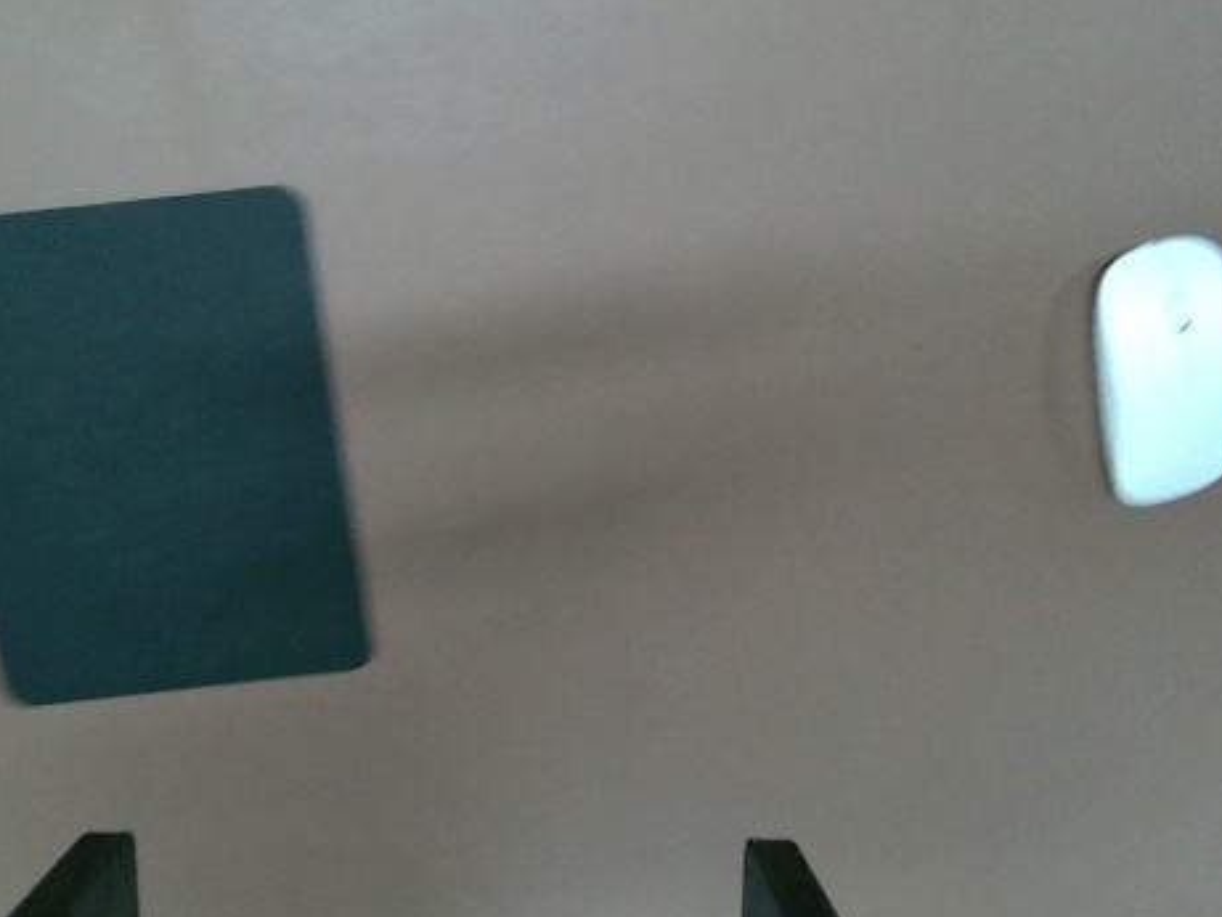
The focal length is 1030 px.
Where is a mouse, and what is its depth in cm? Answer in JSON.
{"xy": [1172, 327], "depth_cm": 41.8}
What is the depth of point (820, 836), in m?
0.498
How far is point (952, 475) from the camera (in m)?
0.448
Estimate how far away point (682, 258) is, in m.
0.413
